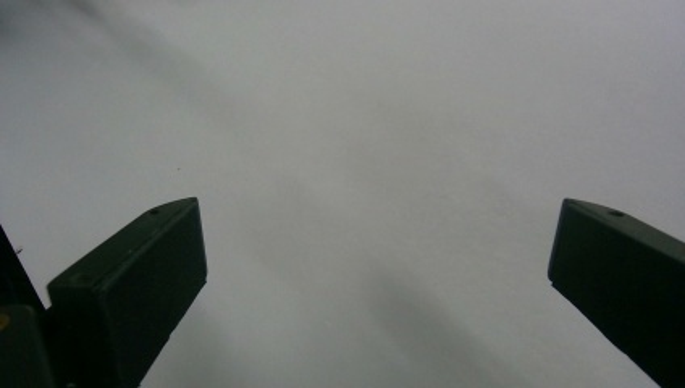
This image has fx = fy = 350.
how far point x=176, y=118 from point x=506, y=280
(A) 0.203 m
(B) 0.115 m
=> A
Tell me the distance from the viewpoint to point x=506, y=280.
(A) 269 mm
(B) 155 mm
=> B
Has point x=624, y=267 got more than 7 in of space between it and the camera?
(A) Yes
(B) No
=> B
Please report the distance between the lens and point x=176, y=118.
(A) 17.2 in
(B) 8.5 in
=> B
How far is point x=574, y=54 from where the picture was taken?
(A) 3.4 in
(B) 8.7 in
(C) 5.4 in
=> B
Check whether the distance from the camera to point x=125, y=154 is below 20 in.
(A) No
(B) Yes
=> B
